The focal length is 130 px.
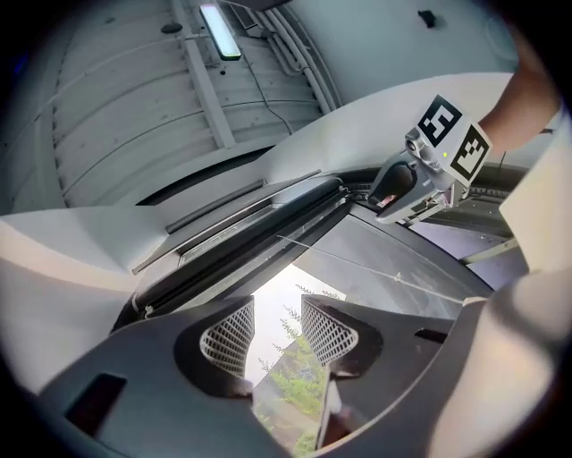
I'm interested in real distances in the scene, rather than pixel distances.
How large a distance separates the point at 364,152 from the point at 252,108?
4.774ft

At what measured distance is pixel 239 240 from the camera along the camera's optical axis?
29.6cm

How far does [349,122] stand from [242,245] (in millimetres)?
503

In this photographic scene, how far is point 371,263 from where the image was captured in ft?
1.069

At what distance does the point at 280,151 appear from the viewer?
0.699 meters

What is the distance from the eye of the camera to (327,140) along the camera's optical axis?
1.506ft

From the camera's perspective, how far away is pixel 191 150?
94.8 cm

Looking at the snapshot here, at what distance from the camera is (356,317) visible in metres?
0.062

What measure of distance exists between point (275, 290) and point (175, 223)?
0.804 m

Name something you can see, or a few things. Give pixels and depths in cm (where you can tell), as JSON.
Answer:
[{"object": "dark screen bar", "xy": [242, 234], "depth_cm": 30.2}, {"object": "thin cord", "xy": [375, 269]}]

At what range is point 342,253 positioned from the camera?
1.178 feet

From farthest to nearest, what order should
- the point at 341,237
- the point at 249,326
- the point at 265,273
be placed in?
the point at 341,237 → the point at 265,273 → the point at 249,326

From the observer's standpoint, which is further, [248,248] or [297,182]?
[297,182]

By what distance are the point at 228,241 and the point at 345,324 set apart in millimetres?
280

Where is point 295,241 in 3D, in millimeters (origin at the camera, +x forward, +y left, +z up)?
(352, -29, -33)

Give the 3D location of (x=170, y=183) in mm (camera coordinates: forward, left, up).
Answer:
(767, 808, 318)

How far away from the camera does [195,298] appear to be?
232mm

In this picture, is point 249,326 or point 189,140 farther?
point 189,140
